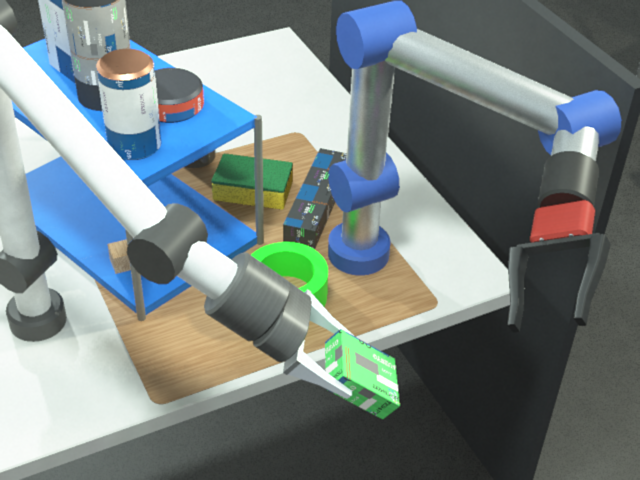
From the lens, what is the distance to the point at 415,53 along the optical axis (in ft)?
3.797

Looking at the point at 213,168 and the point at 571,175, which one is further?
the point at 213,168

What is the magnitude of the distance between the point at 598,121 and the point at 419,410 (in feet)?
3.114

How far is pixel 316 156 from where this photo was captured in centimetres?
153.4

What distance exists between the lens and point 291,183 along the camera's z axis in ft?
5.024

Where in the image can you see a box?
(312, 202)

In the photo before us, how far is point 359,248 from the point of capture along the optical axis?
1378 millimetres

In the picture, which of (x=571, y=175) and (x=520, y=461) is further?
(x=520, y=461)

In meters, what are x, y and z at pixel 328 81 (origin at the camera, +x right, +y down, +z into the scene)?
(0.015, -0.282, 1.764)

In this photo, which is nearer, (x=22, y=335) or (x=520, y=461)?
(x=22, y=335)

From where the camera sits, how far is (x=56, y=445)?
116.5 cm

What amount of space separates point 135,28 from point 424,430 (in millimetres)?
1701

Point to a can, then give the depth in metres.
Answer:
[129, 103], 1.157 metres

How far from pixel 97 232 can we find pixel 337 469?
720 mm

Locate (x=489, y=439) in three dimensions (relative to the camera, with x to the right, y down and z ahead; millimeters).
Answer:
(312, 368, 1830)

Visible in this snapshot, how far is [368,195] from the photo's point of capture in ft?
4.274

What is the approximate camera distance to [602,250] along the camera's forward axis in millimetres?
1046

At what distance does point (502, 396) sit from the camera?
1737 mm

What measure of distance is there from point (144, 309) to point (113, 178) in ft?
1.210
